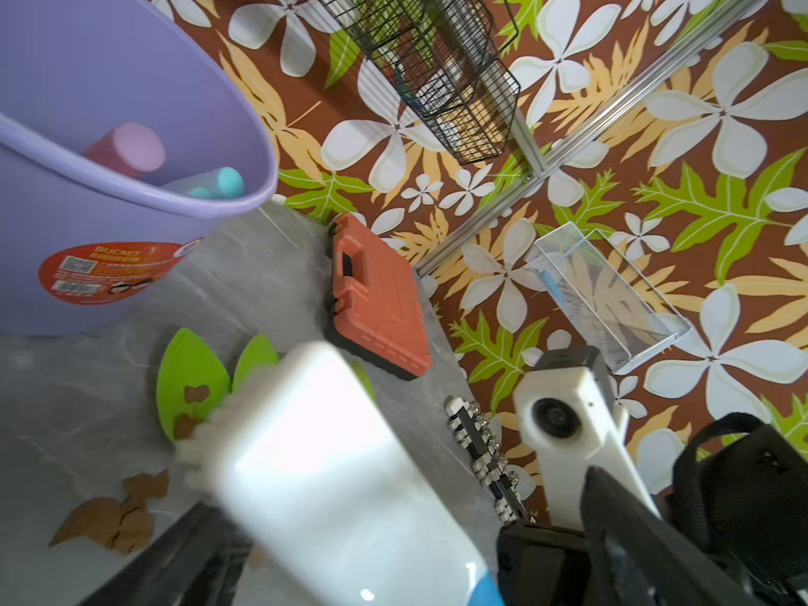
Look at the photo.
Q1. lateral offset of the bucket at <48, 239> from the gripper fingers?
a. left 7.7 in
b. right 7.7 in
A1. a.

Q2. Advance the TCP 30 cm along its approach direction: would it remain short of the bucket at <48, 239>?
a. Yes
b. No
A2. b.

